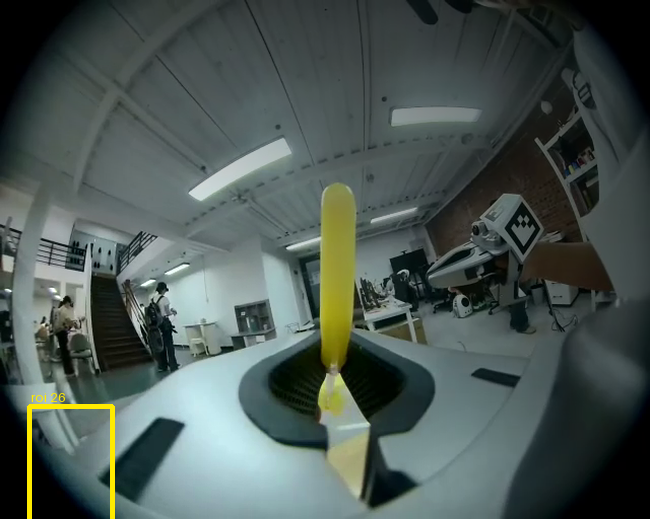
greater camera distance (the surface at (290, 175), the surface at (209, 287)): the surface at (209, 287)
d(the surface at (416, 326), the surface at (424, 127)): 2.80 m
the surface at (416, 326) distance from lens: 1.79 m
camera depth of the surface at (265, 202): 2.50 m
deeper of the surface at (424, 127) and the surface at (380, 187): the surface at (380, 187)
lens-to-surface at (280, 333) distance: 3.02 m
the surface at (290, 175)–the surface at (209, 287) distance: 3.44 m
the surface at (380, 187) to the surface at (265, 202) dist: 2.31 m
